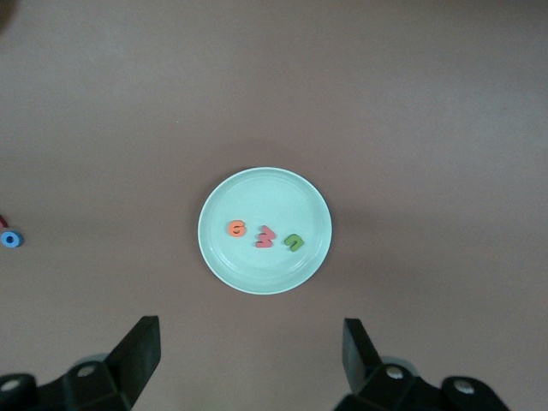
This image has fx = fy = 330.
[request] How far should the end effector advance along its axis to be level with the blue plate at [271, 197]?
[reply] About 34.4 cm
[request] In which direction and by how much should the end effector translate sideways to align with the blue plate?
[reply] Right by 0.6 cm
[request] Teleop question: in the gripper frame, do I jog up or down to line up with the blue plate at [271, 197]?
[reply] Up
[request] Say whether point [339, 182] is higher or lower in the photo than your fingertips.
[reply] Higher
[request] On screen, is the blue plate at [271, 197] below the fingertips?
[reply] No
